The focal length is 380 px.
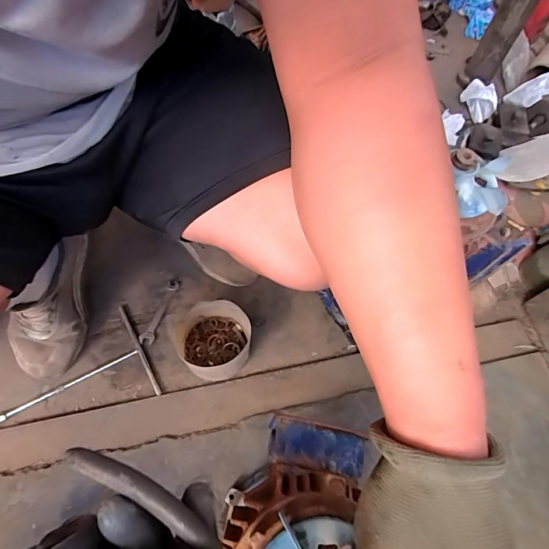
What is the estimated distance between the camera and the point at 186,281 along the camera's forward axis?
30.34 inches

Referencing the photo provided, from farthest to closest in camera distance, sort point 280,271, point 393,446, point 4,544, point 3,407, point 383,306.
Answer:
1. point 3,407
2. point 4,544
3. point 280,271
4. point 383,306
5. point 393,446

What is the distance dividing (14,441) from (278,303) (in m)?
0.507

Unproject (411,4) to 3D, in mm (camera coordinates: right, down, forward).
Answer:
(83, -165, 245)

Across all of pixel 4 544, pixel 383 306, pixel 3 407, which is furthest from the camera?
pixel 3 407

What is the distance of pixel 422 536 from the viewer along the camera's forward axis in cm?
18.4

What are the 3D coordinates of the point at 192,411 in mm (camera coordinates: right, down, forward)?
(-144, 240, 652)

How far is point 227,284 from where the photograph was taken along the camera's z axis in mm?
767

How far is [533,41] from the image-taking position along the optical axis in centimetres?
130.6

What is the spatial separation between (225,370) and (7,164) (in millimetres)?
420

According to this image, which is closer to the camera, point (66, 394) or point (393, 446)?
point (393, 446)

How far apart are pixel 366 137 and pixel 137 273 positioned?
642 millimetres

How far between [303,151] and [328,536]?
268mm

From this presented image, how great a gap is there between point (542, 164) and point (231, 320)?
0.825 metres

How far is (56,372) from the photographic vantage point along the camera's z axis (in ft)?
2.135

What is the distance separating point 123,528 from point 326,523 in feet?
0.511

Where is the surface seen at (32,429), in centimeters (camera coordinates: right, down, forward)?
(-40.2, 26.0, 62.0)

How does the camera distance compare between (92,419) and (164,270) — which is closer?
(92,419)

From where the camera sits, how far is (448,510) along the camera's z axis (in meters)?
0.185

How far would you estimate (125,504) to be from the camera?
0.608 feet

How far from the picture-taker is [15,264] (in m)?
0.399

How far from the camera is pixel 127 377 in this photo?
2.208 ft

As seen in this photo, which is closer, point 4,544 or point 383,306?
point 383,306
